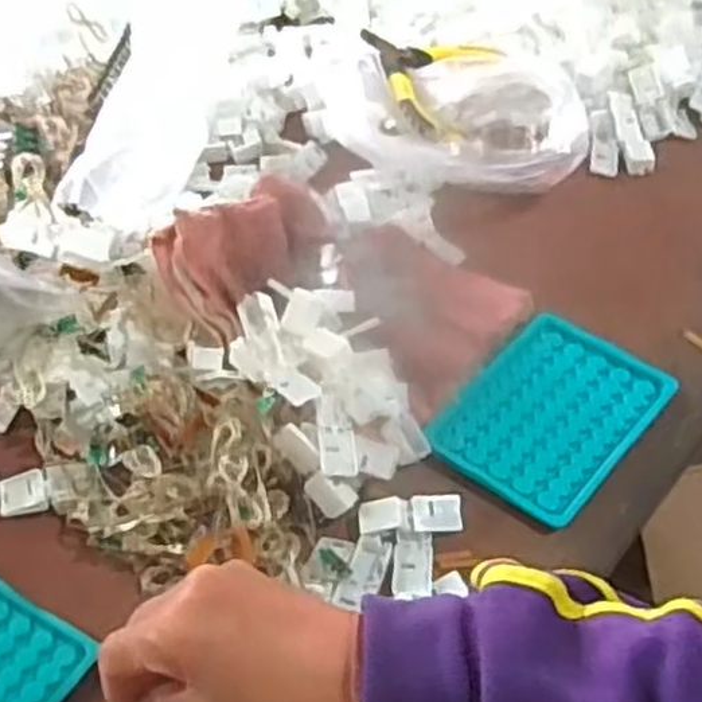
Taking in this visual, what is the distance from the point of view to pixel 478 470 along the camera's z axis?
0.515m

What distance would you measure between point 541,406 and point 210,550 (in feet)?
0.694

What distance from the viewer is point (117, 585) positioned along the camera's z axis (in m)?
0.483

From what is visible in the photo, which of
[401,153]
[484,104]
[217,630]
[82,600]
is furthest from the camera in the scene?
[484,104]

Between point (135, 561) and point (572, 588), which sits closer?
point (572, 588)

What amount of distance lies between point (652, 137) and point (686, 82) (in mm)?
48

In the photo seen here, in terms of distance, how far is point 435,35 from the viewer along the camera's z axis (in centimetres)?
81.3

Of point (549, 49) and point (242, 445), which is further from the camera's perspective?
point (549, 49)

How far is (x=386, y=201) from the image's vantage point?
70.2 cm

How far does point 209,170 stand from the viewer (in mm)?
731

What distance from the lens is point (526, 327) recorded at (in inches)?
23.15

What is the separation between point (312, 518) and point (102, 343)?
0.495ft

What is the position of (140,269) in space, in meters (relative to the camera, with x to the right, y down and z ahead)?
(-0.125, -0.047, 0.560)

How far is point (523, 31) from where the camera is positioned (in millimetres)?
792

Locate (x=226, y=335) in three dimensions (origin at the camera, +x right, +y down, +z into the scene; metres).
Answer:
(-0.070, -0.008, 0.531)

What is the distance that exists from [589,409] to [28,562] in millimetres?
330

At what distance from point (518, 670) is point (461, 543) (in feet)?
0.562

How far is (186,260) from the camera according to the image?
0.530 metres

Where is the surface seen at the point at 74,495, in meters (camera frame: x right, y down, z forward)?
(-0.150, 0.078, 0.498)

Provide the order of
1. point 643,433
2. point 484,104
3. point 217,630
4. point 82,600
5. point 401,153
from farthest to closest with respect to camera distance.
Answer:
point 484,104
point 401,153
point 643,433
point 82,600
point 217,630

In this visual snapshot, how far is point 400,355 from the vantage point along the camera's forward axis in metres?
0.555

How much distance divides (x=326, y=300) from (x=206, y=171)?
0.229m

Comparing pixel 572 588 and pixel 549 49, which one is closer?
pixel 572 588
